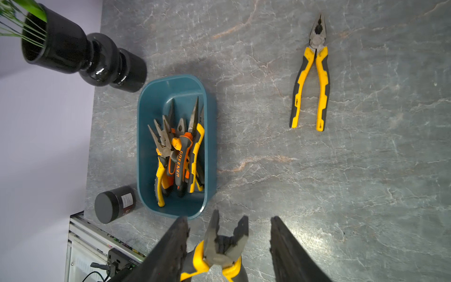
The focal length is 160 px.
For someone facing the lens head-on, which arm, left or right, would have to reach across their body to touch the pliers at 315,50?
Right
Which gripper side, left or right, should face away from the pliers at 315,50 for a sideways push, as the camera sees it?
Left
